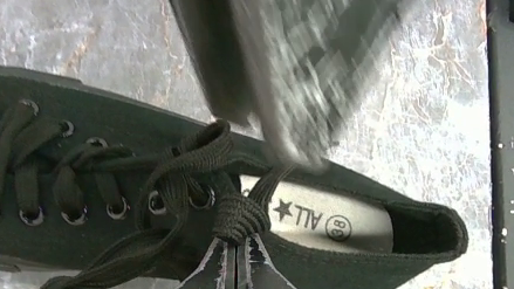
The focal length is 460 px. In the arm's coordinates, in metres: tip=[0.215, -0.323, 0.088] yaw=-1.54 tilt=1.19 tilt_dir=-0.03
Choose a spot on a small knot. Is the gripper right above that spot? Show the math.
Small knot: pixel (237, 215)
Going straight down, the gripper lands at: (237, 241)
Error right in the picture ≈ 0.000 m
Error up in the picture ≈ 0.008 m
Picture right, in the arm's axes = (cos(yaw), sin(yaw)) = (cos(-1.54), sin(-1.54)) = (0.031, -1.000)
Picture up, in the arm's axes = (-sin(yaw), cos(yaw)) = (1.000, 0.031)
Move = error right · picture right + error up · picture up = 0.000 · (0.031, -1.000) + 0.008 · (1.000, 0.031) = (0.008, 0.000) m
New position = tip + move = (0.215, -0.323) + (0.008, 0.000) = (0.223, -0.323) m
Length of the move = √(0.008² + 0.000²) = 0.008 m
Lined up (within 0.02 m)? 0.008 < 0.02, so yes
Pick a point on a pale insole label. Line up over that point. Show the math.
Pale insole label: pixel (313, 221)
Going straight down, the gripper lands at: (237, 241)
Error right in the picture ≈ 0.045 m
Error up in the picture ≈ 0.022 m
Picture right, in the arm's axes = (cos(yaw), sin(yaw)) = (cos(-1.54), sin(-1.54)) = (0.031, -1.000)
Picture up, in the arm's axes = (-sin(yaw), cos(yaw)) = (1.000, 0.031)
Move = error right · picture right + error up · picture up = 0.045 · (0.031, -1.000) + 0.022 · (1.000, 0.031) = (0.023, -0.044) m
New position = tip + move = (0.215, -0.323) + (0.023, -0.044) = (0.238, -0.367) m
Length of the move = √(0.023² + (-0.044)²) = 0.050 m
Lined up to begin with (within 0.02 m)? 0.050 ≥ 0.02, so no
